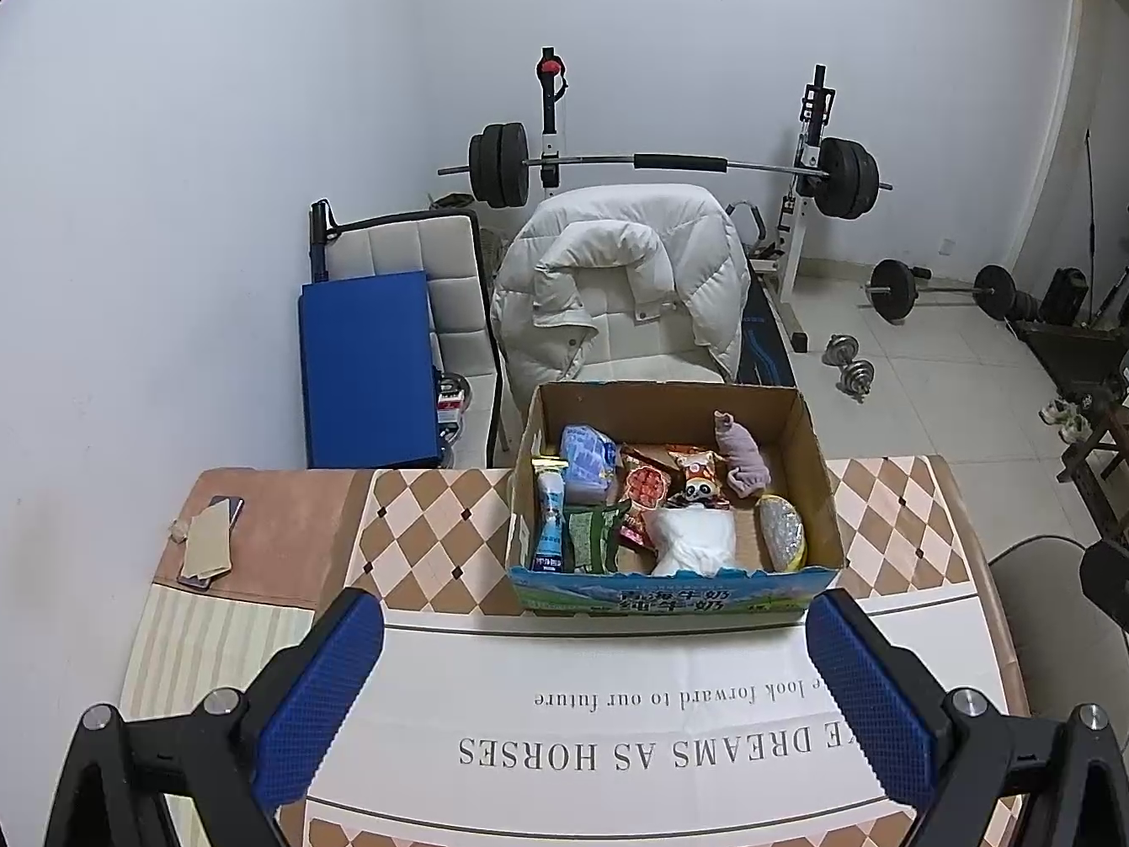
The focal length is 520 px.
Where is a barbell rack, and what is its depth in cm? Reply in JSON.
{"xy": [673, 163], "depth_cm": 158.8}
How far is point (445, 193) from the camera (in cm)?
183.3
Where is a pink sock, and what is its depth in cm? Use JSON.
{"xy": [742, 454], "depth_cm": 61.1}
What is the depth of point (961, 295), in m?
2.24
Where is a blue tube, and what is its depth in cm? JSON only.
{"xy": [551, 521], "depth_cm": 56.1}
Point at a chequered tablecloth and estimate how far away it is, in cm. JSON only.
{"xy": [437, 534], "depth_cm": 61.0}
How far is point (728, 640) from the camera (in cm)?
51.5
